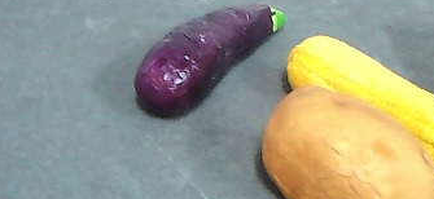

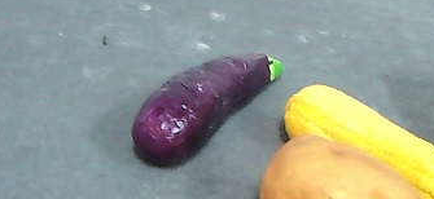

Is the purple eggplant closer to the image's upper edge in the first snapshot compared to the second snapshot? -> yes
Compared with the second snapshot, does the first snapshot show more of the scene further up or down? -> down
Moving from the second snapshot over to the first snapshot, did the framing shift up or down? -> down
